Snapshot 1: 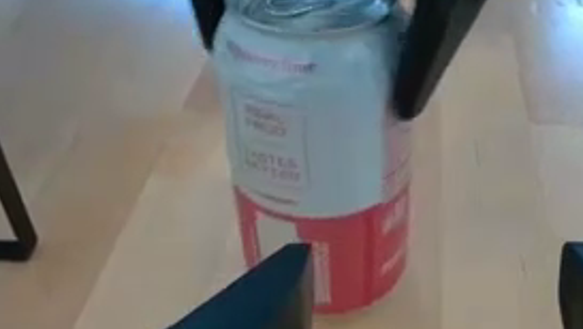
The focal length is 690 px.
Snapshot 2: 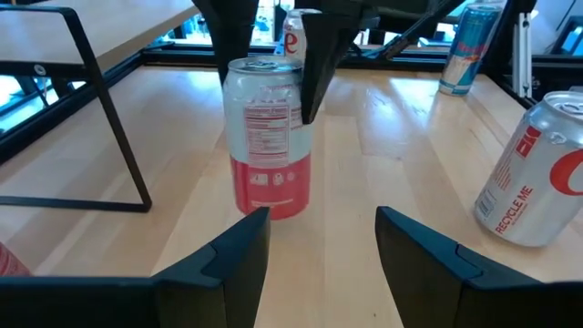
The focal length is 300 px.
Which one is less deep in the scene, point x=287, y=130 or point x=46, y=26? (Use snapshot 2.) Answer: point x=287, y=130
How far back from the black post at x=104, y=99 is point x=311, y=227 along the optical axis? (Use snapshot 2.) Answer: 2.3 inches
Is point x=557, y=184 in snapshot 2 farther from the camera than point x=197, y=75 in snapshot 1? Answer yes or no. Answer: no
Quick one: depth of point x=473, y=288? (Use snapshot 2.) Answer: 2.2 inches
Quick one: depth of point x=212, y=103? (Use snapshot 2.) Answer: 18.6 inches
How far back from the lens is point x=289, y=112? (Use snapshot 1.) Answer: 7.8 inches
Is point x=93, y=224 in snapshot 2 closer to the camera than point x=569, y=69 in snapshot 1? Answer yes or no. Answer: yes
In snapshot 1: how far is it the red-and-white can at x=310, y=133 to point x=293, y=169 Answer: 0.6 inches
